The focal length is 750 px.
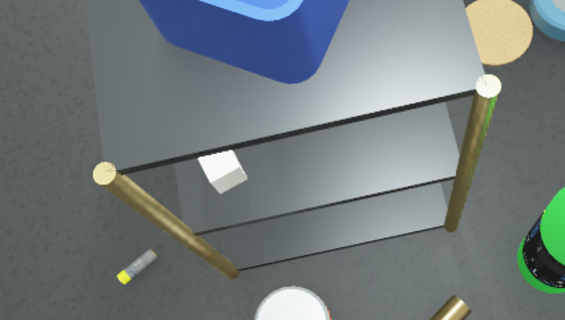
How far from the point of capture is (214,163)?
66.5cm

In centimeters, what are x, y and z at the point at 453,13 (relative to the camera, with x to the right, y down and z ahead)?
(11.5, -9.8, 50.3)

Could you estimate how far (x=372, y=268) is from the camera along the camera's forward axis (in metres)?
0.858

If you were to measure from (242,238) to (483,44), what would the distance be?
37.7 cm

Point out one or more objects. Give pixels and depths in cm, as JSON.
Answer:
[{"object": "battery", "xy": [137, 266], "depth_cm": 88.7}, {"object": "coaster", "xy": [499, 29], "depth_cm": 92.1}, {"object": "block", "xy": [222, 170], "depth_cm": 66.2}]

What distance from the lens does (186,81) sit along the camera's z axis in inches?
20.38

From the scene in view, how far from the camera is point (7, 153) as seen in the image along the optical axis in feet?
3.202

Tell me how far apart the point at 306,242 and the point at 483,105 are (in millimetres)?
410

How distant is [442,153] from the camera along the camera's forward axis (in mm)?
675

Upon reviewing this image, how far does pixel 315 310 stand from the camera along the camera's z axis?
818mm

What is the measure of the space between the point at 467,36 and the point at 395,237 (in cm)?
40.4

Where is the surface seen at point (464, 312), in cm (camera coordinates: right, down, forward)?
(19.7, 16.6, 80.4)

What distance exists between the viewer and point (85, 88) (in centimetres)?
98.8

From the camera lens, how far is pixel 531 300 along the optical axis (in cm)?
82.0
